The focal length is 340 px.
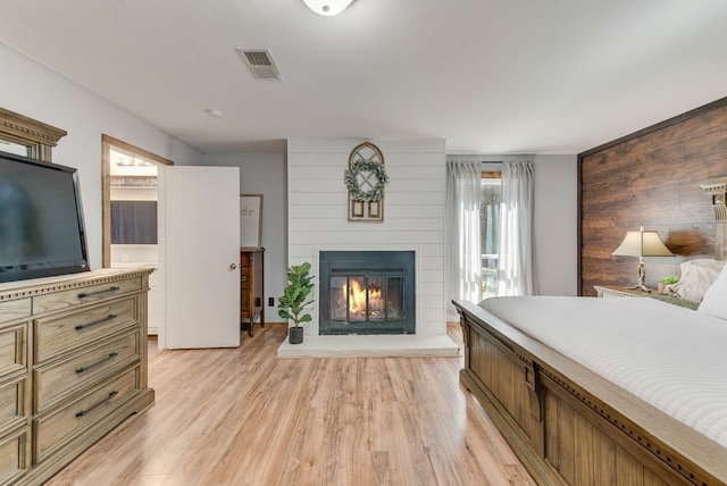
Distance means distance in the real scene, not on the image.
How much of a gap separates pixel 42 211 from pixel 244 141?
8.09 feet

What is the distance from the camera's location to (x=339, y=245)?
13.5 ft

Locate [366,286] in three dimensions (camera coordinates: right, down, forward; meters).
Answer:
(0.03, 0.53, 4.15)

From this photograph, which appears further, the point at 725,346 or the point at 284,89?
the point at 284,89

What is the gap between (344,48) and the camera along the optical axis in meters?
2.12

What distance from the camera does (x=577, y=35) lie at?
1.97 meters

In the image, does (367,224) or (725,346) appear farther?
(367,224)

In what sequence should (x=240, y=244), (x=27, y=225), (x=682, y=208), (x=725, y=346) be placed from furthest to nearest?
(x=240, y=244) > (x=682, y=208) > (x=27, y=225) > (x=725, y=346)

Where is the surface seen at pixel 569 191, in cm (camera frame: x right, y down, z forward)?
(295, -74, 491)

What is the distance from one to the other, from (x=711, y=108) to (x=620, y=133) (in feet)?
3.04

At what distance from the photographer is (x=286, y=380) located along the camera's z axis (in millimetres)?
3010

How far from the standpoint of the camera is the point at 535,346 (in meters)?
1.75

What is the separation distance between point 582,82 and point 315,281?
317 cm

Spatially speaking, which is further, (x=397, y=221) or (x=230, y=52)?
(x=397, y=221)

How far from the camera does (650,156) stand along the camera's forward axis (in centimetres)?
370

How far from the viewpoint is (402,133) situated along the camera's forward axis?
3.86 metres

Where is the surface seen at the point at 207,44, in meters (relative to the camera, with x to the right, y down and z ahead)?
(-0.95, -1.20, 2.08)

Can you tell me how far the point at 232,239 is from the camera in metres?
3.93

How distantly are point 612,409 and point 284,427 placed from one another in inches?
73.6

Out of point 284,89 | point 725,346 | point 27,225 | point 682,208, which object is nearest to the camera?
point 725,346

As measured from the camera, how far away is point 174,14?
1799 millimetres

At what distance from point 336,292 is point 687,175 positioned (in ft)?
12.3

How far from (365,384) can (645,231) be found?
11.3 feet
